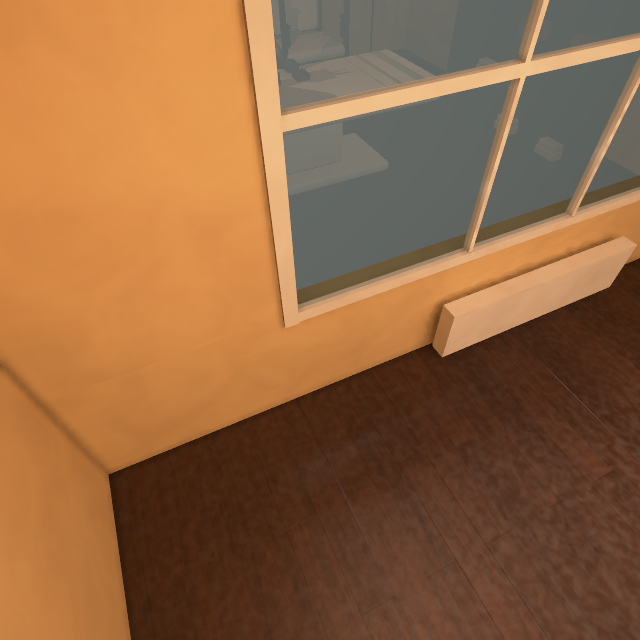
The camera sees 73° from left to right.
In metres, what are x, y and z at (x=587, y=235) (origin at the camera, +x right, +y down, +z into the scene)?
(1.643, -0.519, 2.662)

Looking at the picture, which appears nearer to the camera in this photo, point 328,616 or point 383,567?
point 328,616

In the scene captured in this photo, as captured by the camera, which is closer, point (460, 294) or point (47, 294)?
point (47, 294)

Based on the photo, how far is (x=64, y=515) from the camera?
5.168 ft

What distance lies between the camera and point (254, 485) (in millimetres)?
2174

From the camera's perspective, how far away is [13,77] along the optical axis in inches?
39.32

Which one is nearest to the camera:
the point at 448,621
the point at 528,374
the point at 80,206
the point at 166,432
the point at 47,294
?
the point at 80,206

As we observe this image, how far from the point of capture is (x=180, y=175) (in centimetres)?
132.2

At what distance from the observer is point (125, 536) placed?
6.655 ft

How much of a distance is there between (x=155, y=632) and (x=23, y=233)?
1.633 m

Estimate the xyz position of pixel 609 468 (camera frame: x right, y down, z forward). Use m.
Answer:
(1.464, 0.751, 2.191)

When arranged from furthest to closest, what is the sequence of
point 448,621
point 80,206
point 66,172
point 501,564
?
point 501,564 > point 448,621 > point 80,206 > point 66,172

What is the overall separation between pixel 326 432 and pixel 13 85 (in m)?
1.928

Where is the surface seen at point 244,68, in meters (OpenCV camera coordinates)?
(-0.208, -0.693, 1.194)

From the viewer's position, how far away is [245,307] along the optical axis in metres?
1.827

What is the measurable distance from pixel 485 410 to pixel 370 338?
0.761m

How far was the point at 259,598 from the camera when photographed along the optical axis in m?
1.852

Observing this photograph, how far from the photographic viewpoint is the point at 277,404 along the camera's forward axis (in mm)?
2465

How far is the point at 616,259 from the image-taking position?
2.696 m

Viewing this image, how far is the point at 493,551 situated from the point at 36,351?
2.056 meters

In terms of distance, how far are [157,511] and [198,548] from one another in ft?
0.929

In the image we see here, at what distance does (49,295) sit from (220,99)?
0.829 m

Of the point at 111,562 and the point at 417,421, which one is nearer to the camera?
the point at 111,562
